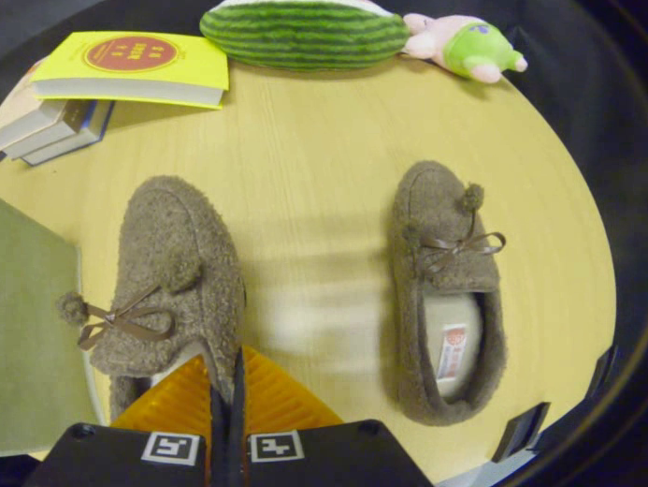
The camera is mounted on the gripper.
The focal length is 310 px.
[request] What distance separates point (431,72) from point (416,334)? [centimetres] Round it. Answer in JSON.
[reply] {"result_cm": 46}
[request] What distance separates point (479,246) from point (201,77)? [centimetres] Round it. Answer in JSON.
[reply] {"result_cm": 39}
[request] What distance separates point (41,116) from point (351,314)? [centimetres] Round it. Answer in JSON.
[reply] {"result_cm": 46}
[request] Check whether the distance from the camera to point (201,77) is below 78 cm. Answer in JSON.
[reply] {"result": true}
